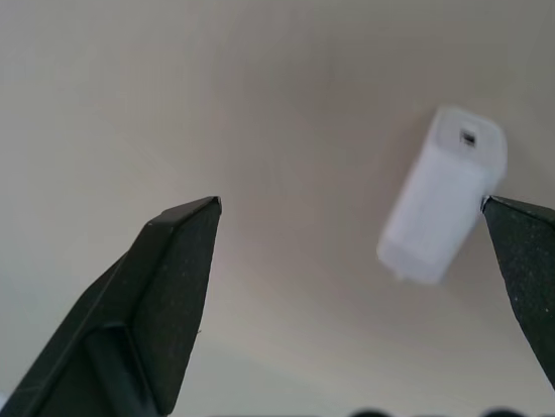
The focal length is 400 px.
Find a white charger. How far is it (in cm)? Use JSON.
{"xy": [442, 194], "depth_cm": 11.2}
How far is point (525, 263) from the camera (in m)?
0.085
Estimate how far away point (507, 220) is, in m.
0.093
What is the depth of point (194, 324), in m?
0.084
